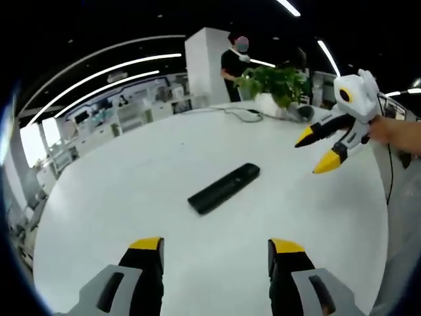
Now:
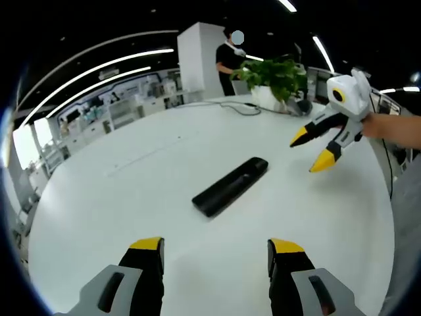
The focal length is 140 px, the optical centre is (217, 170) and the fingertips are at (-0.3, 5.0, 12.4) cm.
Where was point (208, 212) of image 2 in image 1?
[200, 210]
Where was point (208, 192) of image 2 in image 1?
[203, 192]
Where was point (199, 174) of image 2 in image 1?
[198, 177]
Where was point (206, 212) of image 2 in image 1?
[199, 210]
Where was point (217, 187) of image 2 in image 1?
[211, 189]
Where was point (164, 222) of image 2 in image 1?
[163, 222]
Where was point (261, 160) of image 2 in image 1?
[254, 167]
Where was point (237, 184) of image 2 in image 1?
[229, 186]
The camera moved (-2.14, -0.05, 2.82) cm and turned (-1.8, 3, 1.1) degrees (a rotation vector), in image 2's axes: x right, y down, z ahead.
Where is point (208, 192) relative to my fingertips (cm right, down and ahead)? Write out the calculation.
In image 1: (203, 192)
Lens distortion: small
Corrected for the turn = (203, 192) rotated by (1.8, -3, -1.1) degrees = (196, 188)
Parallax in x = 196 - 208 = -12 px
Pixels from centre = 196 - 217 = -21 px
Depth = (focal length × move right - pixels from centre × move ahead) / parallax = (140 × (-2.14) - (-21) × 2.82) / (-12) = (-299.6 - (-59.22)) / (-12) = -240.38 / (-12) = 20.0 cm
Right of the camera = (x - centre x) × depth / focal length = (208 - 217) × 20.0 / 140 = -1.3 cm
Down from the camera = (y - centre y) × depth / focal length = (192 - 170) × 20.0 / 140 = 3.1 cm
From the fingertips = (right, down, depth) - fingertips = (-1.3, 3.1, 20.0) - (-0.3, 5.0, 12.4) = (-1.0, -1.9, 7.6) cm
Between the fingers? no
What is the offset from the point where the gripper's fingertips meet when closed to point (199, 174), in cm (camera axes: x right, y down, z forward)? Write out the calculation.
In image 1: (198, 177)
Lens distortion: small
Corrected for the turn = (198, 177) rotated by (1.8, -3, -1.1) degrees = (191, 173)
Parallax in x = 191 - 199 = -8 px, too small to triangulate
Estimated depth ≈ 25.3 cm
Right of the camera = (x - centre x) × depth / focal length = (199 - 217) × 25.3 / 140 = -3.3 cm
Down from the camera = (y - centre y) × depth / focal length = (174 - 170) × 25.3 / 140 = 0.7 cm
From the fingertips = (right, down, depth) - fingertips = (-3.3, 0.7, 25.3) - (-0.3, 5.0, 12.4) = (-3.0, -4.3, 12.9) cm
Between the fingers? no
